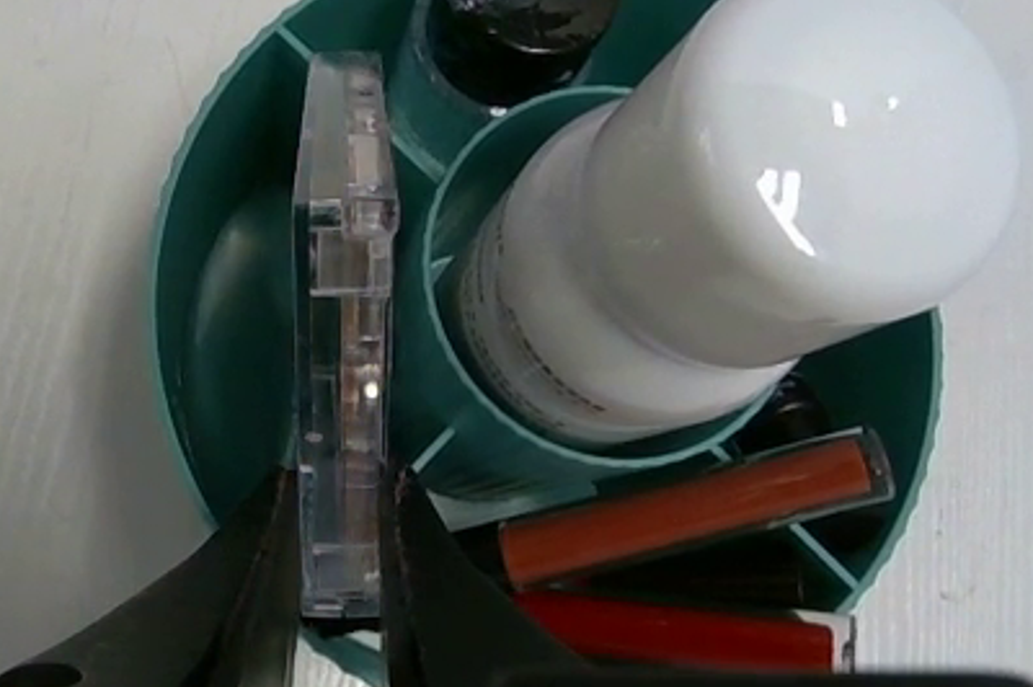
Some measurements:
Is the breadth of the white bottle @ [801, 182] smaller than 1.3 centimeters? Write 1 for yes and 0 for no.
0
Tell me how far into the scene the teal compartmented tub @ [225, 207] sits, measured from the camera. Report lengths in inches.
Around 8.6 inches
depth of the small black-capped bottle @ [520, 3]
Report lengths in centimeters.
Around 16.2 centimeters
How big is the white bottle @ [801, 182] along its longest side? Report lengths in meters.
Around 0.074 meters
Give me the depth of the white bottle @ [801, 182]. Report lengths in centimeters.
Around 9.0 centimeters
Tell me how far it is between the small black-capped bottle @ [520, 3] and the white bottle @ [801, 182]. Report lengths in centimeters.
Around 8.5 centimeters
